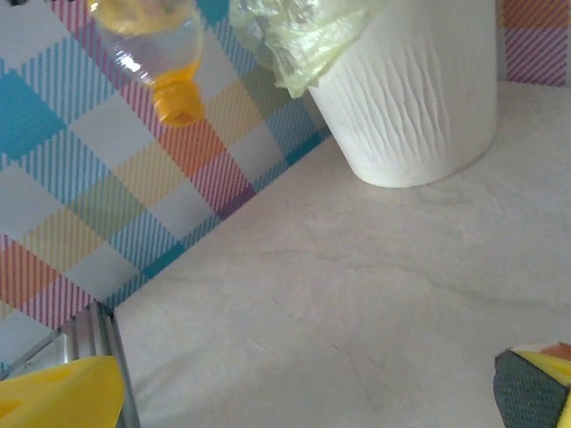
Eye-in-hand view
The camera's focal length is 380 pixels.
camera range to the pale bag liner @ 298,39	39 cm.
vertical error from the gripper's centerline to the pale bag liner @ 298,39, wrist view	Up by 8 cm.
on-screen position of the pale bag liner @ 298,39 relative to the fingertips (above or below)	Above.
